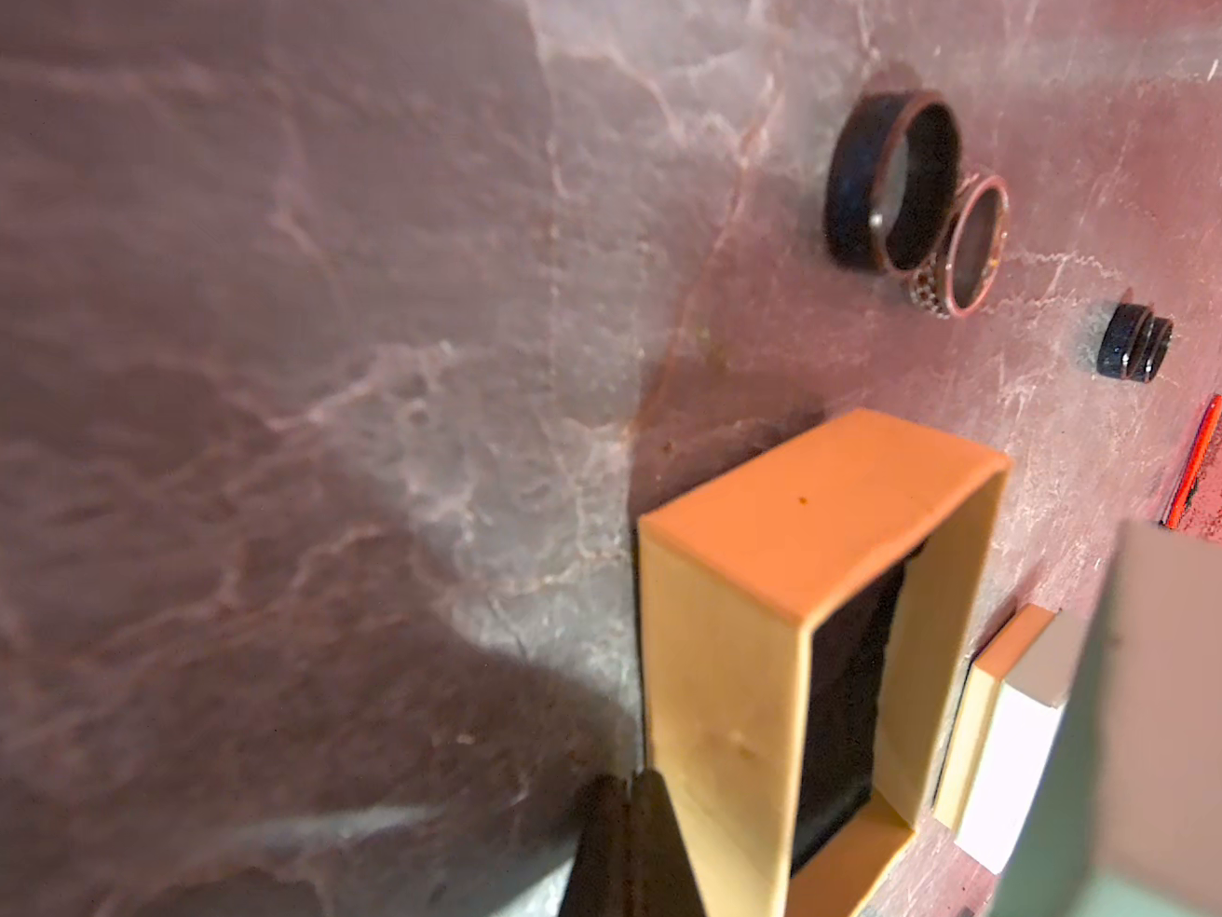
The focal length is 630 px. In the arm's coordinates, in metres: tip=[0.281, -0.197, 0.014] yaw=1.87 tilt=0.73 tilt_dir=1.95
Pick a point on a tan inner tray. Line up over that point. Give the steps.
Tan inner tray: at (720, 669)
Where the gripper would land: (618, 793)
Gap right in the picture: about 0.003 m
Gap up in the picture: about 0.031 m
Picture right, in the arm's axes = (cos(yaw), sin(yaw)) = (cos(1.87), sin(1.87)) = (-0.295, 0.956)
Picture up, in the arm's axes = (-sin(yaw), cos(yaw)) = (-0.956, -0.295)
Move = gap right * picture right + gap up * picture up = 0.003 * (-0.295, 0.956) + 0.031 * (-0.956, -0.295) = (-0.031, -0.006) m
Goal = tip + move = (0.281, -0.197) + (-0.031, -0.006) = (0.250, -0.203) m
Distance to move = sqrt((-0.031)^2 + (-0.006)^2) = 0.032 m
Lined up already (within 0.02 m)? 0.032 >= 0.02, so no
